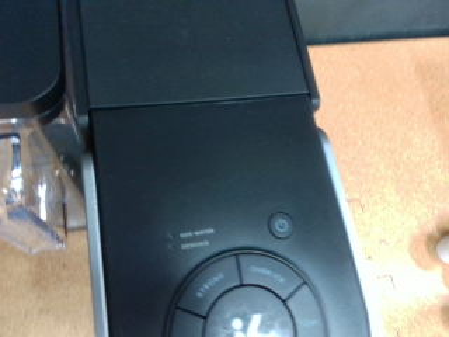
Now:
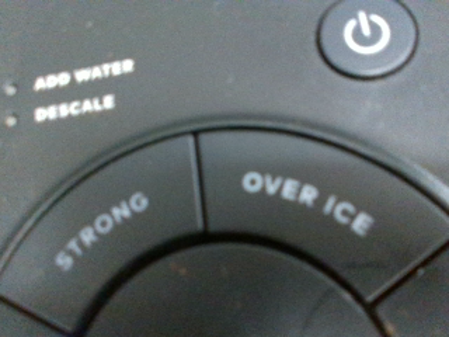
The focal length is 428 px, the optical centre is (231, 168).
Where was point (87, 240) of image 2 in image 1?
[206, 287]
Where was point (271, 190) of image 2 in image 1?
[258, 271]
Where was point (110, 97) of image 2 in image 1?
[206, 241]
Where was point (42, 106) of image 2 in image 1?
[183, 243]
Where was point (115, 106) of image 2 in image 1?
[209, 243]
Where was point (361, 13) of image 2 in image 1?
[280, 219]
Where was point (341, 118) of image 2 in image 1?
[275, 250]
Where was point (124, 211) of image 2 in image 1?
[216, 278]
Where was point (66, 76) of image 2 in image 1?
[190, 233]
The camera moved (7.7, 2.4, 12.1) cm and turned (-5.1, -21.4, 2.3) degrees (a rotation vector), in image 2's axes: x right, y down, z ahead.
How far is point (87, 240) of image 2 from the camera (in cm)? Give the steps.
Match in image 1: (206, 287)
Lens distortion: small
With the camera's turn undone = (206, 287) rotated by (5.1, 21.4, -2.3) degrees = (374, 249)
Disparity in x = 374 − 87 = 287 px
Pixels from centre = 374 − 231 = 143 px
Depth = (focal length × move right − pixels from centre × move ahead) ÷ disparity = (428 × 7.7 − 143 × 12.1) ÷ 287 = (3295.6 − 1730.3) ÷ 287 = 1565.3 ÷ 287 = 5.5 cm
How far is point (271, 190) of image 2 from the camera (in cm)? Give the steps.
Match in image 1: (258, 271)
Lens distortion: small
With the camera's turn undone = (258, 271) rotated by (5.1, 21.4, -2.3) degrees = (432, 235)
Disparity in x = 432 − 271 = 161 px
Pixels from centre = 432 − 231 = 201 px
Depth = (focal length × move right − pixels from centre × move ahead) ÷ disparity = (428 × 7.7 − 201 × 12.1) ÷ 161 = (3295.6 − 2432.1) ÷ 161 = 863.5 ÷ 161 = 5.4 cm
